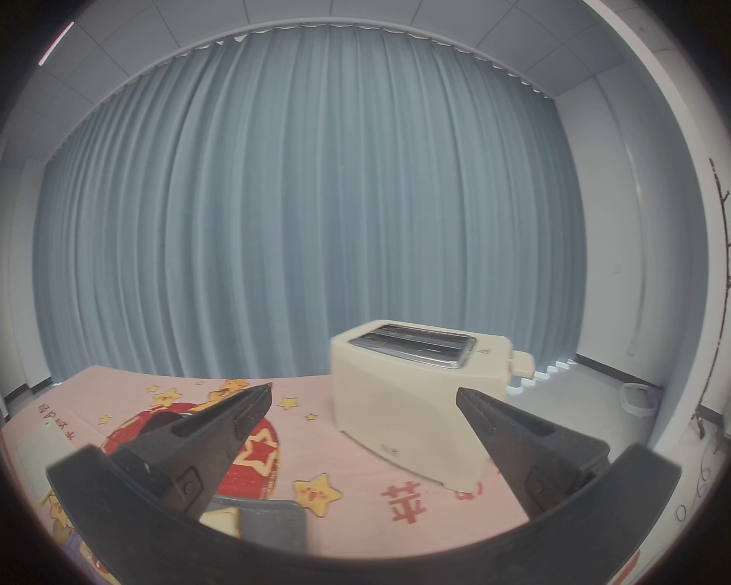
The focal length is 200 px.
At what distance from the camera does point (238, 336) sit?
907mm

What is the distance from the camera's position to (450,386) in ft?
0.525

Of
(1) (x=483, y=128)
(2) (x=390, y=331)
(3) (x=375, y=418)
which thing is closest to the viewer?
(3) (x=375, y=418)

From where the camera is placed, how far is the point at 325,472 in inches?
7.86

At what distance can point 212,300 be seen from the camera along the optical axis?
0.831 meters

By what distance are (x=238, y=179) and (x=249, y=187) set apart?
0.235 ft

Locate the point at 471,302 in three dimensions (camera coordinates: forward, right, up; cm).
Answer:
(105.2, 60.8, -5.2)

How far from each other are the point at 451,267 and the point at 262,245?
3.142 feet

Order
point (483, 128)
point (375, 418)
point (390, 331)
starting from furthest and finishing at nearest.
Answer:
point (483, 128), point (390, 331), point (375, 418)

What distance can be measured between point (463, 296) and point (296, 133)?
48.68 inches

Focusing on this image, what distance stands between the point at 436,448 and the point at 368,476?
0.101m

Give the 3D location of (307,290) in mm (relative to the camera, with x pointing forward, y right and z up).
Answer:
(899, -266, 12)

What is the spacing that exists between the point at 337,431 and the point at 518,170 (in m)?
1.657

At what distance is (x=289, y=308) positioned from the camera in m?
0.895

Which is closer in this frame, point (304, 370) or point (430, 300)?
point (304, 370)

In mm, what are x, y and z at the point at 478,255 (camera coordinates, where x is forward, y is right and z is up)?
(1023, 642, 214)

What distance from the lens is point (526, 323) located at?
116.9 centimetres

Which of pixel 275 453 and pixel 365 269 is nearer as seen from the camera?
pixel 275 453

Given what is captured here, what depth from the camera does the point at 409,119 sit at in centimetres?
85.8

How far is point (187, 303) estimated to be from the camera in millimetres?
800

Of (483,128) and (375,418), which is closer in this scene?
(375,418)

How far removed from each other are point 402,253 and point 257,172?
0.811 metres

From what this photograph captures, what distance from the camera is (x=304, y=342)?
0.926 metres
